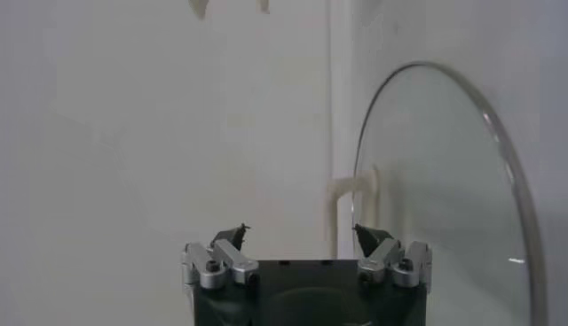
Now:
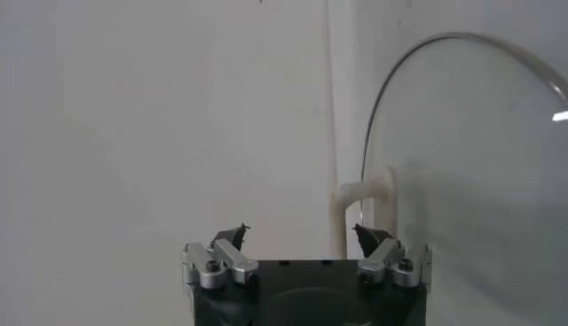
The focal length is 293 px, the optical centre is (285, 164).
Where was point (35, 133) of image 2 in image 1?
[53, 126]
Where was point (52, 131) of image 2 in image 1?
[70, 125]
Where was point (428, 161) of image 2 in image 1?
[405, 164]
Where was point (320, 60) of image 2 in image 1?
[320, 68]
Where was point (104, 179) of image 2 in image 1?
[116, 171]
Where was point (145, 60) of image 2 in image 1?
[158, 62]
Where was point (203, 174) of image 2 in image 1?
[208, 170]
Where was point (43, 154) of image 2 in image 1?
[60, 146]
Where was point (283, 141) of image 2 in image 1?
[283, 141]
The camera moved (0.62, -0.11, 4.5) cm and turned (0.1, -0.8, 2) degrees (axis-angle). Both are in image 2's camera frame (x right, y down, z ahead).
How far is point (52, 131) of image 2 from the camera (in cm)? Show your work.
Same point in image 1: (70, 125)
Lens distortion: small
Corrected for the turn = (70, 125) rotated by (-0.1, 0.8, -2) degrees = (75, 133)
Shift in x = 75 - 52 = 23 px
Pixels from centre = 75 - 285 = -210 px
Depth = (focal length × move right - pixels from centre × move ahead) / shift = (293 × 0.62 - (-210) × 4.5) / 23 = (181.66 - (-945)) / 23 = 1126.66 / 23 = 49.0 cm
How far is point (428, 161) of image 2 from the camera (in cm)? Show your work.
Same point in image 1: (405, 164)
Lens distortion: small
Corrected for the turn = (405, 164) rotated by (-0.1, 0.8, -2) degrees = (410, 160)
Shift in x = 410 - 428 = -18 px
Pixels from centre = 410 - 285 = 125 px
Depth = (focal length × move right - pixels from centre × move ahead) / shift = (293 × 0.62 - 125 × 4.5) / (-18) = (181.66 - 562.5) / (-18) = -380.84 / (-18) = 21.2 cm
